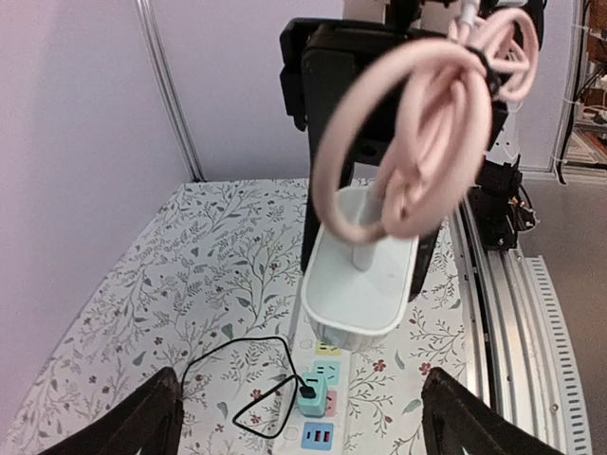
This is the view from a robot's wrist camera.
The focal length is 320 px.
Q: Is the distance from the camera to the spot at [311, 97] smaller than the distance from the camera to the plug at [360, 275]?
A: No
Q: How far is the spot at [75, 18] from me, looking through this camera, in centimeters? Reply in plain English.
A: Somewhere near 46.8 cm.
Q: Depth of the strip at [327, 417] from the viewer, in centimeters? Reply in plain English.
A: Maybe 32.5 cm.
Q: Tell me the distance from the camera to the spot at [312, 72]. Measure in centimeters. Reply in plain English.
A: Depth: 10.8 cm.
